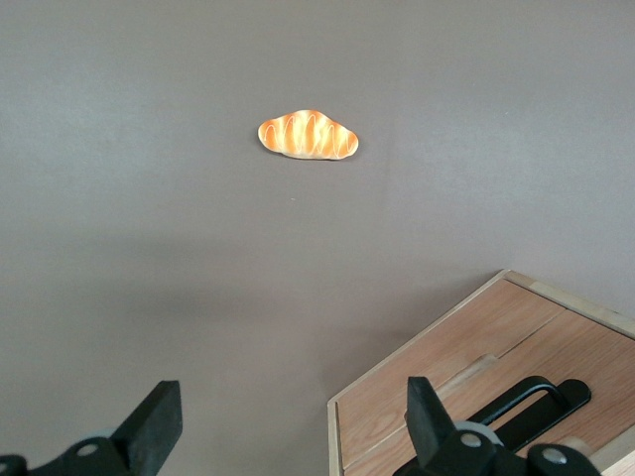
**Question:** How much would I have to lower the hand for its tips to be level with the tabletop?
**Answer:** The drop is 40 cm.

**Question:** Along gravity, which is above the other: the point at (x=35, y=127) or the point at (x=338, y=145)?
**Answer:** It's the point at (x=338, y=145).

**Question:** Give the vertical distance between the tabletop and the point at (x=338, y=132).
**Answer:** Its height is 3 cm.

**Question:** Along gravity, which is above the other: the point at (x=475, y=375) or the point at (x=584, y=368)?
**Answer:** It's the point at (x=584, y=368).

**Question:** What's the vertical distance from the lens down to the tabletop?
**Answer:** The camera is at 55 cm.

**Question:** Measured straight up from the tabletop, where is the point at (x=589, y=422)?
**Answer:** It's 28 cm up.

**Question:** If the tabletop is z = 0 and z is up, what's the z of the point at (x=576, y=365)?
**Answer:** It's 23 cm up.

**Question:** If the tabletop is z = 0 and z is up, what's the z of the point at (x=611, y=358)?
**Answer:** It's 25 cm up.

